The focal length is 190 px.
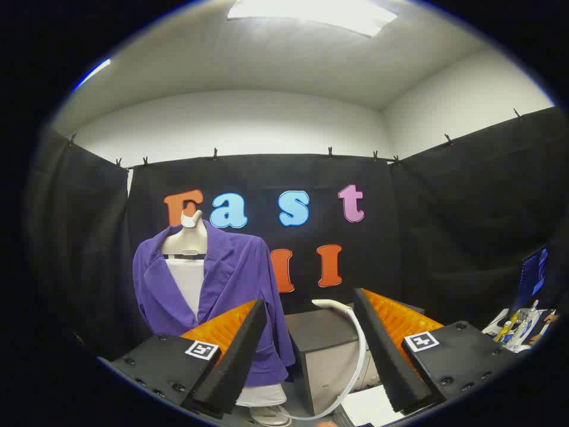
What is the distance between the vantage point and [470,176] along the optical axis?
0.80m

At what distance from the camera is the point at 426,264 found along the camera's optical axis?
1092 millimetres

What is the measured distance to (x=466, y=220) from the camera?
0.83 metres

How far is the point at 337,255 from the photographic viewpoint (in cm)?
123.9

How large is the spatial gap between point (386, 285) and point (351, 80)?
2719 millimetres

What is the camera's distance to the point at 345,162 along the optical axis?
142.5 centimetres

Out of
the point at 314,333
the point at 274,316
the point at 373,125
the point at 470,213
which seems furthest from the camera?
the point at 373,125

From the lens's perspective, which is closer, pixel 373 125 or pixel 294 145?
pixel 294 145

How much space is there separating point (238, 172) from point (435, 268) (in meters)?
1.60

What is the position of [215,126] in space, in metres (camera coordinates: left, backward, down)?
(0.807, -1.889, -1.124)

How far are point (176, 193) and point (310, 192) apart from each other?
0.94 metres

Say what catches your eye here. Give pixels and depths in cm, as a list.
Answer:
- purple jacket [239,279]: 49.1 cm
- grey box [322,350]: 45.4 cm
- curved white hose [361,350]: 46.1 cm
- mannequin [185,240]: 52.2 cm

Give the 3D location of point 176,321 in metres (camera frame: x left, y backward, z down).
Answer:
(0.323, -0.406, 0.342)

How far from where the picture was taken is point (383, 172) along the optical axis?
1447 mm

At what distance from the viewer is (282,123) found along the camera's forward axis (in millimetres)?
2033

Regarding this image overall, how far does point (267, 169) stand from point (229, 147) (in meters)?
0.83

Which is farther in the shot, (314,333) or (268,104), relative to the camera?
(268,104)

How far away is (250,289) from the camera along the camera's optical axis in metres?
0.49
